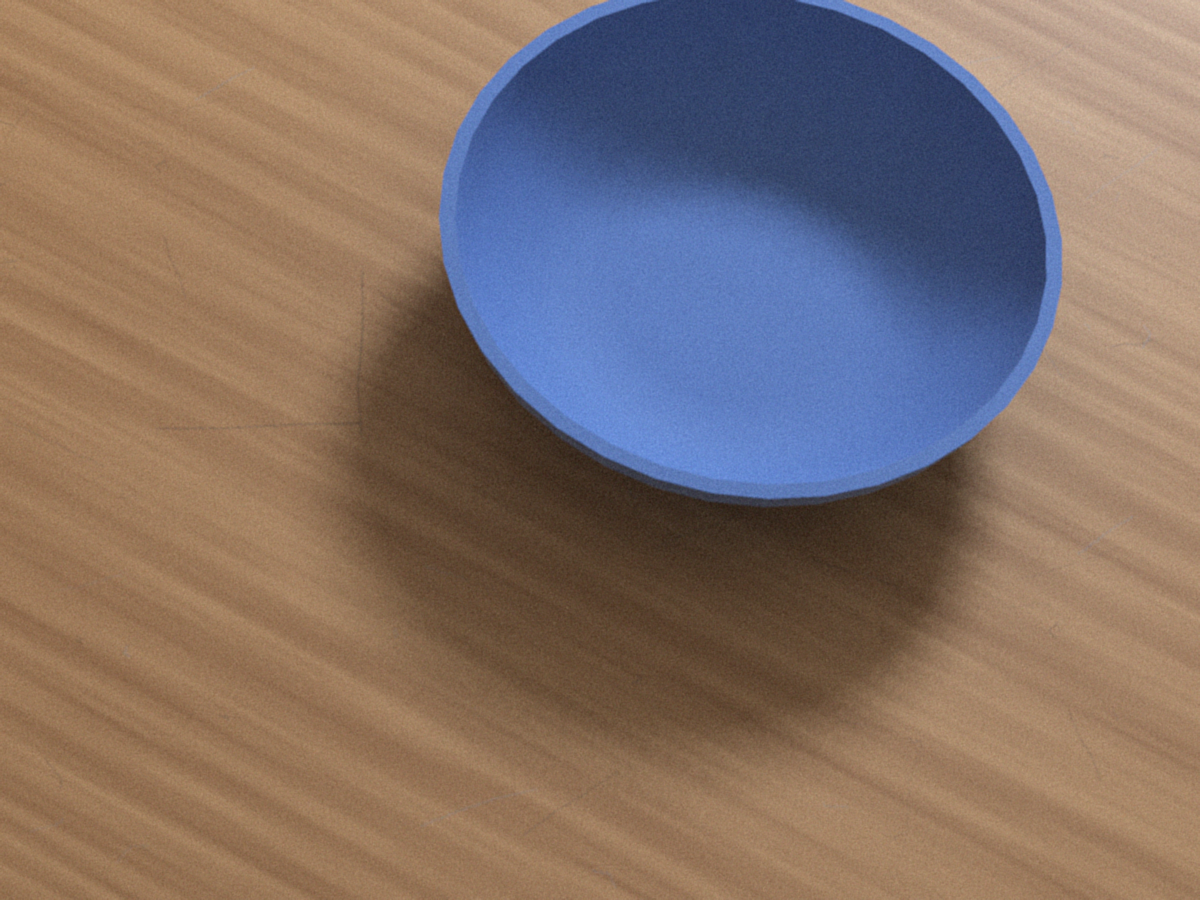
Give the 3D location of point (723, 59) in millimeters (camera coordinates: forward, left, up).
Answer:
(701, -24, 77)

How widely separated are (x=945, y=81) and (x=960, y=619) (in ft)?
0.351

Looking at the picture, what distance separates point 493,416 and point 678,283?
0.046 m

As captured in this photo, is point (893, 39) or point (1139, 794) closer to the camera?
point (1139, 794)

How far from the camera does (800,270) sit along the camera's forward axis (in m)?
0.692

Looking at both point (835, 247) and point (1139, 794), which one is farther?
point (835, 247)

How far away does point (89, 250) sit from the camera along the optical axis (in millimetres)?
683

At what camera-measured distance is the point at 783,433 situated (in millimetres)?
672

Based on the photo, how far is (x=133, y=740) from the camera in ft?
2.068

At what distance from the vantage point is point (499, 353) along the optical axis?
64.5 cm

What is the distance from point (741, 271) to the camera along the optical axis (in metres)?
0.690

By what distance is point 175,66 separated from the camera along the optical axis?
0.708m

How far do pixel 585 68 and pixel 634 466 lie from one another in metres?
0.096

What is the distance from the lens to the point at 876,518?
669 mm

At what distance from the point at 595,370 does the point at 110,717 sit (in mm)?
114

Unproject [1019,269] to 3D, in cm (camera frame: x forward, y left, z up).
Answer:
(67.7, -7.9, 3.4)

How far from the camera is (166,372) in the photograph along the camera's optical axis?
671 millimetres

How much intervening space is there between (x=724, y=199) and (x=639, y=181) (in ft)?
0.056

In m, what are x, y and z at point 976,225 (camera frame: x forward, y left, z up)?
(0.688, -0.073, 0.043)

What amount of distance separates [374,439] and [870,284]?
0.102 metres
